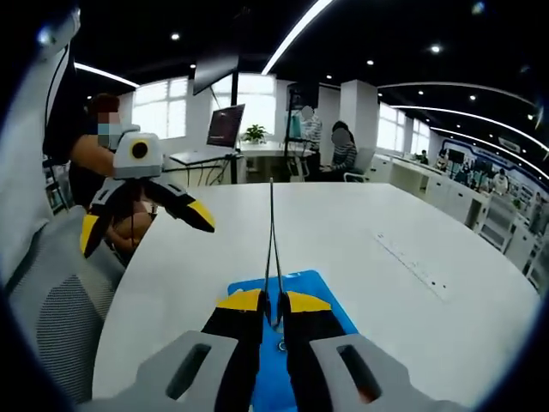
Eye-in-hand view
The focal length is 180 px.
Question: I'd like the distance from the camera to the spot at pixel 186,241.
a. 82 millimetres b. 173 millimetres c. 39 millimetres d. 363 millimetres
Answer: d

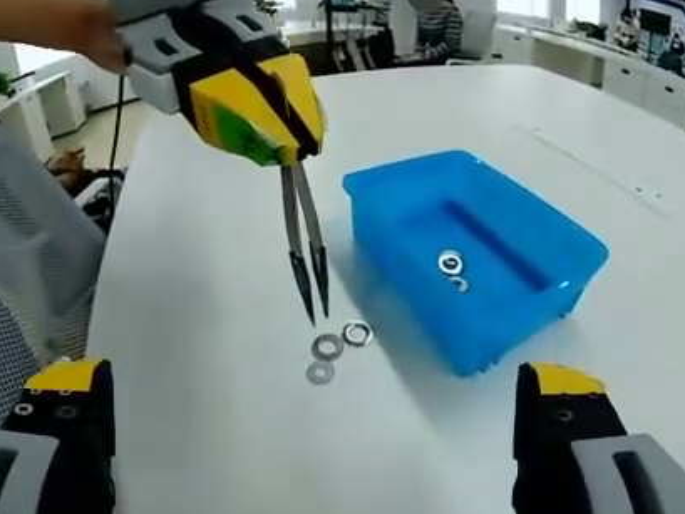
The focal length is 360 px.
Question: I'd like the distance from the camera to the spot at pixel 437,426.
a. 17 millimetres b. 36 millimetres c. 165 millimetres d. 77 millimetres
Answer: c

